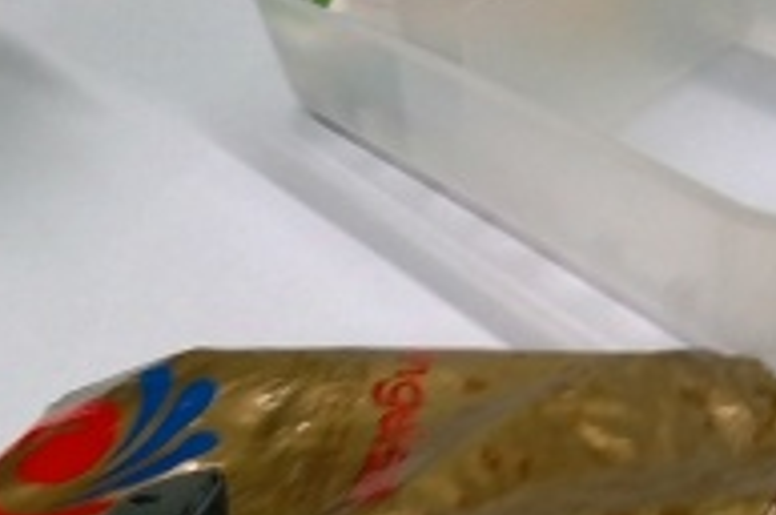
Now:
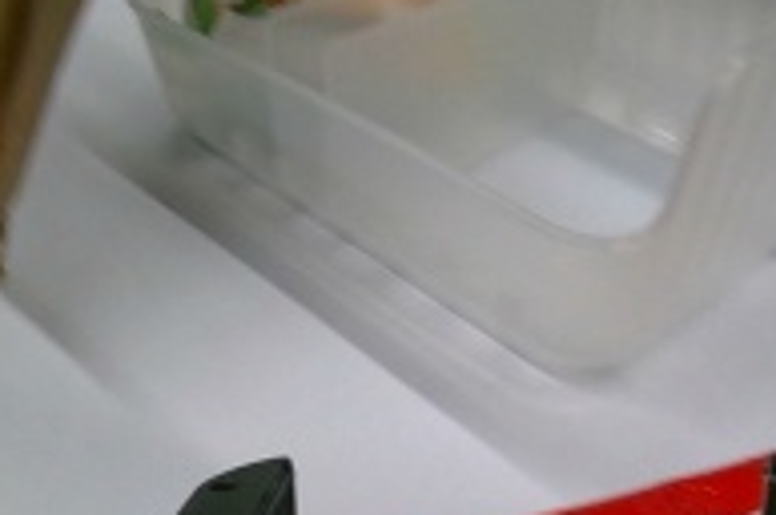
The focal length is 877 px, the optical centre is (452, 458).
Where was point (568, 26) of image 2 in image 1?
out of view
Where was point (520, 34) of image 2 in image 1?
out of view
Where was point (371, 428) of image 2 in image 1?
hidden
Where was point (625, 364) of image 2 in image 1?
out of view
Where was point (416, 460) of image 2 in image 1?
hidden
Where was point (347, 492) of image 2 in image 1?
out of view
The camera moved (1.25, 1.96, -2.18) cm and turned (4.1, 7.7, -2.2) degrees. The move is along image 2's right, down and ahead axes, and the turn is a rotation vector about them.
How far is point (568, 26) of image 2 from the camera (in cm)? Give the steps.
Match in image 1: out of view, so can't triangulate
Depth ≈ 31.2 cm
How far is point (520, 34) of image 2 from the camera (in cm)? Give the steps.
Match in image 1: out of view, so can't triangulate
Depth ≈ 29.5 cm
